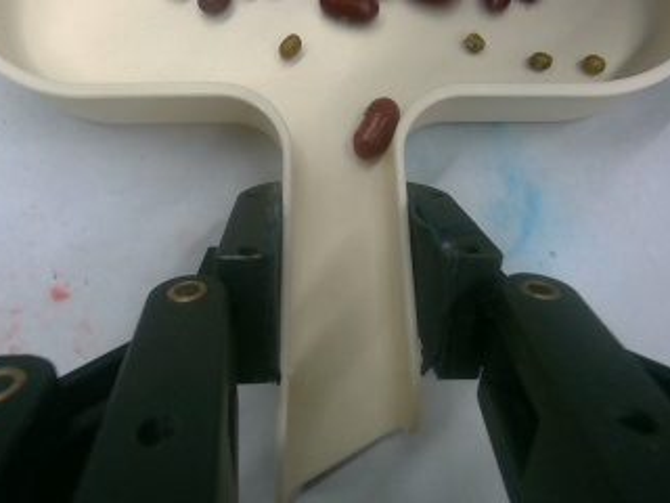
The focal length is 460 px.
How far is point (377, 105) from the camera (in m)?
0.101
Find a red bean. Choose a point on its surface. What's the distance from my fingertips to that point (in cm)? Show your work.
Where the fingertips would meet: pixel (336, 232), depth ≈ 10.8 cm
Red bean: pixel (373, 137), depth ≈ 10.1 cm
Ahead = object depth − fingertip depth = 10.1 − 10.8 = -0.7 cm
Right of the fingertips ≈ 0.8 cm
Down from the fingertips ≈ -2.1 cm
Total distance = √(ahead² + right² + down²) = √((-0.7)² + 0.8² + (-2.1)²) = 2.4 cm
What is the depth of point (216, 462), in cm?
4.4
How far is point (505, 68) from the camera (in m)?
0.109
